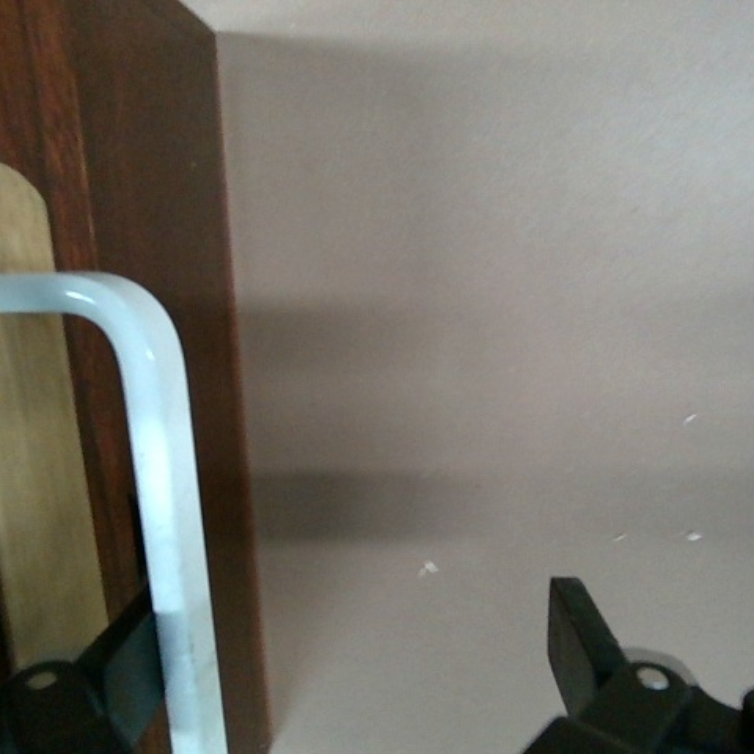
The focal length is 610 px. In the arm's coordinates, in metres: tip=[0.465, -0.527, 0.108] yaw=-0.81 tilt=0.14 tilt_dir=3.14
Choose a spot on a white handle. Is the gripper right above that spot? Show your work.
White handle: pixel (132, 321)
Spot straight below the gripper: (411, 470)
Gap right in the picture ≈ -0.036 m
Gap up in the picture ≈ 0.083 m
Picture right, in the arm's axes = (cos(yaw), sin(yaw)) = (cos(-0.81), sin(-0.81)) = (0.689, -0.724)
Picture up, in the arm's axes = (-sin(yaw), cos(yaw)) = (0.724, 0.689)
Move = gap right × picture right + gap up × picture up = -0.036 × (0.689, -0.724) + 0.083 × (0.724, 0.689) = (0.035, 0.083) m
Target = tip + move = (0.465, -0.527) + (0.035, 0.083) = (0.500, -0.444) m
Distance to move = √(0.035² + 0.083²) = 0.090 m
Lined up (within 0.02 m)? 0.090 ≥ 0.02, so no
